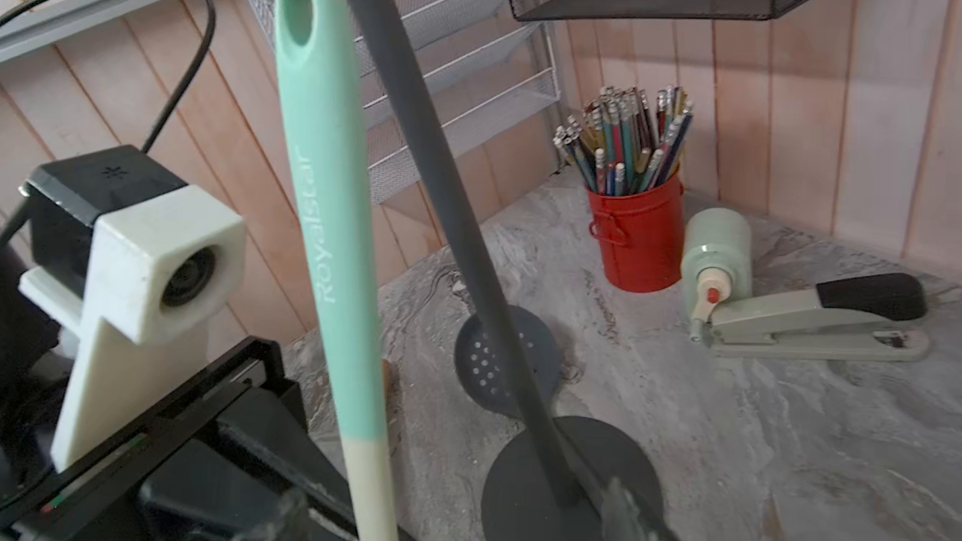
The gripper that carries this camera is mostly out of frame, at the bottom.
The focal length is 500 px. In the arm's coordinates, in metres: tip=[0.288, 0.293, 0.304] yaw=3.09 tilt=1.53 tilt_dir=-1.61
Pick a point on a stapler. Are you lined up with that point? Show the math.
Stapler: at (838, 320)
Where the gripper would land if lowered vertically: below the image
Error right in the image ≈ 0.229 m
Error up in the image ≈ 0.257 m
Image right, in the arm's axes = (cos(yaw), sin(yaw)) = (cos(3.09), sin(3.09)) = (-0.999, 0.052)
Image up, in the arm's axes = (-sin(yaw), cos(yaw)) = (-0.052, -0.999)
Move = error right × image right + error up × image up = 0.229 × (-0.999, 0.052) + 0.257 × (-0.052, -0.999) = (-0.242, -0.245) m
New position = tip + move = (0.288, 0.293) + (-0.242, -0.245) = (0.046, 0.048) m
Distance to move = √((-0.242)² + (-0.245)²) = 0.344 m
Lined up (within 0.02 m)? 0.344 ≥ 0.02, so no
